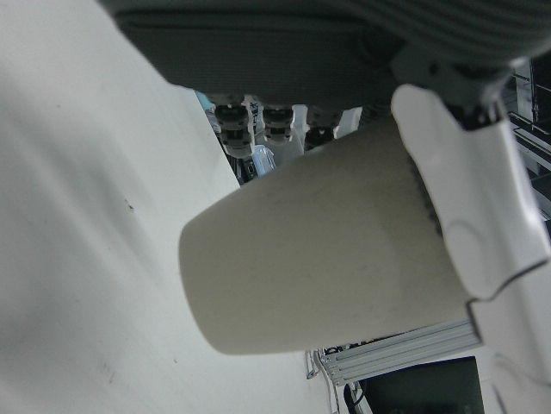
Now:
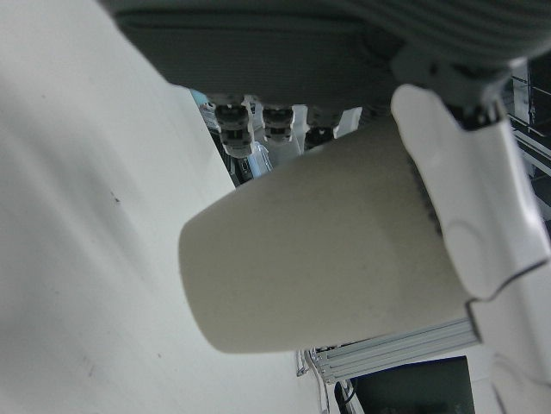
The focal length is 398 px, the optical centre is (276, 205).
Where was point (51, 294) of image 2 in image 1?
[71, 302]
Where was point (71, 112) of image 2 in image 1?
[85, 121]
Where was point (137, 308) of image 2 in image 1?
[152, 314]
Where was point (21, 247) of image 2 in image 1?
[41, 257]
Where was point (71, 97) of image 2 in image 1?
[84, 106]
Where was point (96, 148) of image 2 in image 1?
[110, 156]
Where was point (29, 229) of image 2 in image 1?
[49, 238]
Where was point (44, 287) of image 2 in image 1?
[64, 295]
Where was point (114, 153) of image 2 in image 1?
[127, 161]
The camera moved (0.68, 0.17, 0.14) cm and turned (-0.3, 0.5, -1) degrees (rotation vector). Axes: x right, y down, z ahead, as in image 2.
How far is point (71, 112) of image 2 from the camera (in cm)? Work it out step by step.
Same point in image 1: (85, 121)
Lens distortion: small
Without the rotation = (85, 121) rotated by (0.3, -0.5, 1) degrees = (82, 115)
Disparity in x = 82 − 71 = 11 px
Pixels from centre = 82 − 276 = -194 px
Depth = (focal length × move right − pixels from centre × move ahead) / disparity = (398 × 0.68 − (-194) × 0.14) / 11 = (270.64 − (-27.16)) / 11 = 297.8 / 11 = 27.1 cm
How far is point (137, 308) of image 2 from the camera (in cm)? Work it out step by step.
Same point in image 1: (152, 314)
Lens distortion: small
Without the rotation = (152, 314) rotated by (0.3, -0.5, 1) degrees = (146, 310)
Disparity in x = 146 − 137 = 9 px, too small to triangulate
Estimated depth ≈ 27.4 cm
